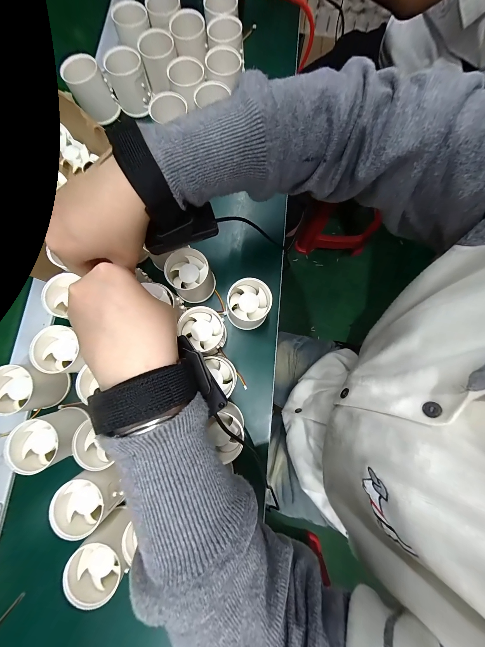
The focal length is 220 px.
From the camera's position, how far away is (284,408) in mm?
414

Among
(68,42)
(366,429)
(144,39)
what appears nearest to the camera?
(366,429)

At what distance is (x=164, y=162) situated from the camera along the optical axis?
15.2 centimetres

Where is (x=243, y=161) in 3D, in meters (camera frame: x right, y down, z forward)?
(0.001, -0.127, 0.172)

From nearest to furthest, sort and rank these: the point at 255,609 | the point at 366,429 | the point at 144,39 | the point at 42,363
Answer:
the point at 255,609 → the point at 366,429 → the point at 42,363 → the point at 144,39

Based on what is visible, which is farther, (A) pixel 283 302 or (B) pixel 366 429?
(A) pixel 283 302

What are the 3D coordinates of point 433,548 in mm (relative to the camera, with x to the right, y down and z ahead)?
(111, 130, 126)

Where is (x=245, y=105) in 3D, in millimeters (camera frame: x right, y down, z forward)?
(3, -157, 157)

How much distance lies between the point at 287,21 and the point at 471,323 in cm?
59.7

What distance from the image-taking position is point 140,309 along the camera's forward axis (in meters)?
0.140

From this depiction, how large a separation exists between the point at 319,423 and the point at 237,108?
399 millimetres

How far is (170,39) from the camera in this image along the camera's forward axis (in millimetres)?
312

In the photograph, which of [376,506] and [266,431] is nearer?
[376,506]

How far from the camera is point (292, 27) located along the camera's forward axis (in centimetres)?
40.2

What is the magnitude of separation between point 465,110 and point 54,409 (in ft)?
1.534

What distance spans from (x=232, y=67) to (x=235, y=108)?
0.909ft

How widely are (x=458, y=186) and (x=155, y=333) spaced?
0.781ft

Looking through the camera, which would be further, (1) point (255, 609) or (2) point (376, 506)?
(2) point (376, 506)

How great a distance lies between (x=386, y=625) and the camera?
0.119 m

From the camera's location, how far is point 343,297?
1.090 meters

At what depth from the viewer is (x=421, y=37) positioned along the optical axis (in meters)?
0.449

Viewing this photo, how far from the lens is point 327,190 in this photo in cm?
22.0

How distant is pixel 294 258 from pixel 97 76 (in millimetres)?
943
